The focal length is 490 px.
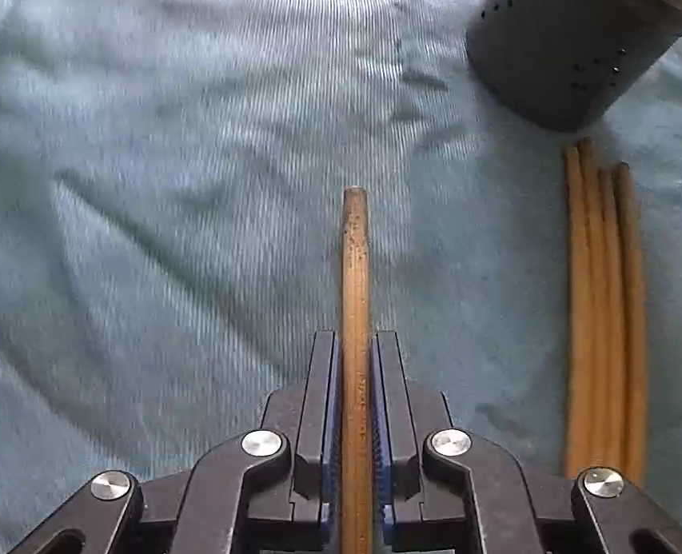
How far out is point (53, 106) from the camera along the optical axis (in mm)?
138

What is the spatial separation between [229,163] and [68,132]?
5.6cm

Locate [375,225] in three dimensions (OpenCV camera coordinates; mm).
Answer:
(11, -16, 152)

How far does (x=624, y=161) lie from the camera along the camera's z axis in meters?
0.196

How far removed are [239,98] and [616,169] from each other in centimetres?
16.2

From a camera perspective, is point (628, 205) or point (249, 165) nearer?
point (249, 165)

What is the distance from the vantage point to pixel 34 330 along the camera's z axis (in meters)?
0.115

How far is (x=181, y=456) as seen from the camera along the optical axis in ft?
0.376

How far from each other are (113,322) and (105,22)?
11.7 centimetres

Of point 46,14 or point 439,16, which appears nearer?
point 46,14

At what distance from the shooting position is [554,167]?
0.182 meters

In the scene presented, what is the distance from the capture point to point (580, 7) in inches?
5.34

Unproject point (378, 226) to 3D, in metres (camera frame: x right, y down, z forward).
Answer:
(0.012, -0.016, 0.152)

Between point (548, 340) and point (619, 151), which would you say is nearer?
point (548, 340)

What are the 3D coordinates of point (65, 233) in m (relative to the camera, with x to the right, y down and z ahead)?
(-0.080, -0.011, 0.126)

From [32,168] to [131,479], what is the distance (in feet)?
0.349

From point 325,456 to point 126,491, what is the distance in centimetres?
3.5

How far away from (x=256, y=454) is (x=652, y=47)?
179 millimetres

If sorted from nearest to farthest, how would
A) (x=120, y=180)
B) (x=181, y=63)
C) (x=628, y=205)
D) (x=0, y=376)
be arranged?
(x=0, y=376), (x=120, y=180), (x=181, y=63), (x=628, y=205)

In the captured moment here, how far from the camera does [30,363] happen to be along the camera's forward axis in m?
0.112

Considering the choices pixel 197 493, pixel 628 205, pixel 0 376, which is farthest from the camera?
pixel 628 205

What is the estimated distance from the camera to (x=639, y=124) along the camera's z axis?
0.211m

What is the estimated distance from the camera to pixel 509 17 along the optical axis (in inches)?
6.41
